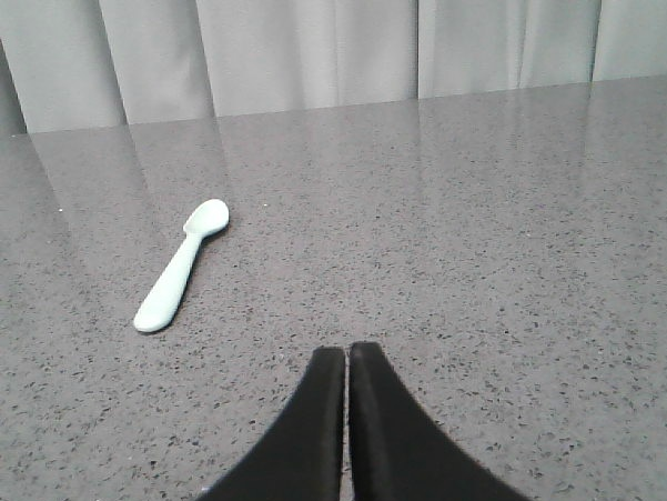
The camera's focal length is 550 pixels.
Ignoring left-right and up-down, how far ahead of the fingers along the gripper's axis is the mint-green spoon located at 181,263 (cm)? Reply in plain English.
Projected onto the approach axis, the distance from the fingertips to the mint-green spoon located at 181,263 comes to 23.3 cm.
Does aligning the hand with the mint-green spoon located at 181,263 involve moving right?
No
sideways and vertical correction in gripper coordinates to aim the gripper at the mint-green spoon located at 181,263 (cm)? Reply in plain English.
To center the mint-green spoon located at 181,263 on the tool axis, the gripper moves 10.1 cm left and 7.4 cm down.
